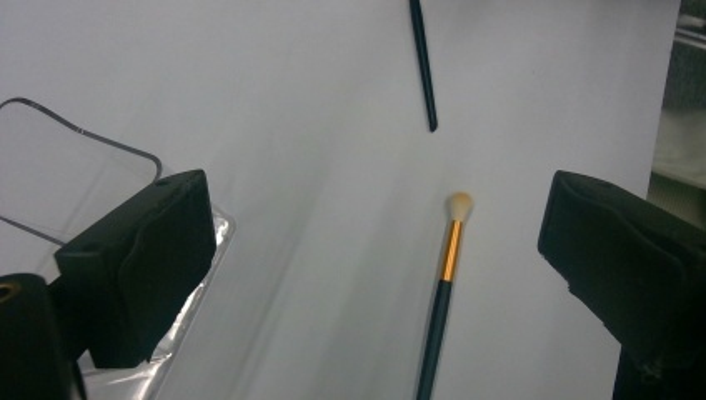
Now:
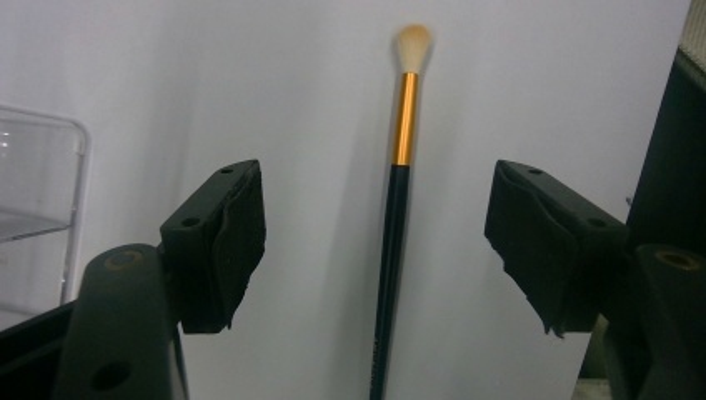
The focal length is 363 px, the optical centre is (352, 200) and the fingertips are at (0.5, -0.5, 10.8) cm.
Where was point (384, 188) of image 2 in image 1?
[431, 297]
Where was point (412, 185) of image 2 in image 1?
[453, 297]
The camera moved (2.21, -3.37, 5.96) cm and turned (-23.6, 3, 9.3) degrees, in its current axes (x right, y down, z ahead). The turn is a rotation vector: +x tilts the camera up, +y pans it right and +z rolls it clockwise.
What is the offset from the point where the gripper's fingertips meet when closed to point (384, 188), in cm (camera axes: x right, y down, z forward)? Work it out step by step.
In image 1: (431, 297)
Lens distortion: small
With the camera's turn undone = (431, 297) rotated by (23.6, -3, -9.3) degrees = (412, 133)
Disparity in y = 133 − 188 = -55 px
Pixels from centre = 133 − 200 = -67 px
Depth = (focal length × move down − pixels from centre × move ahead) / disparity = (363 × (-3.37) − (-67) × 5.96) / (-55) = (-1223.31 − (-399.32)) / (-55) = -823.99 / (-55) = 15.0 cm
Right of the camera = (x − centre x) × depth / focal length = (384 − 352) × 15.0 / 363 = 1.3 cm
Down from the camera = (y − centre y) × depth / focal length = (188 − 200) × 15.0 / 363 = -0.5 cm
Offset = (right, down, depth) − fingertips = (1.3, -0.5, 15.0) − (0.5, -0.5, 10.8) = (0.8, 0.0, 4.2) cm
Is that point where the fingertips would close? no
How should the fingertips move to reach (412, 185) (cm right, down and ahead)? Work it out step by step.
In image 1: (453, 297)
Lens distortion: small
With the camera's turn undone = (453, 297) rotated by (23.6, -3, -9.3) degrees = (433, 130)
Disparity in y = 130 − 185 = -55 px
Pixels from centre = 130 − 200 = -70 px
Depth = (focal length × move down − pixels from centre × move ahead) / disparity = (363 × (-3.37) − (-70) × 5.96) / (-55) = (-1223.31 − (-417.2)) / (-55) = -806.11 / (-55) = 14.7 cm
Right of the camera = (x − centre x) × depth / focal length = (412 − 352) × 14.7 / 363 = 2.4 cm
Down from the camera = (y − centre y) × depth / focal length = (185 − 200) × 14.7 / 363 = -0.6 cm
Offset = (right, down, depth) − fingertips = (2.4, -0.6, 14.7) − (0.5, -0.5, 10.8) = (1.9, -0.1, 3.9) cm
Is that point where the fingertips would close? no
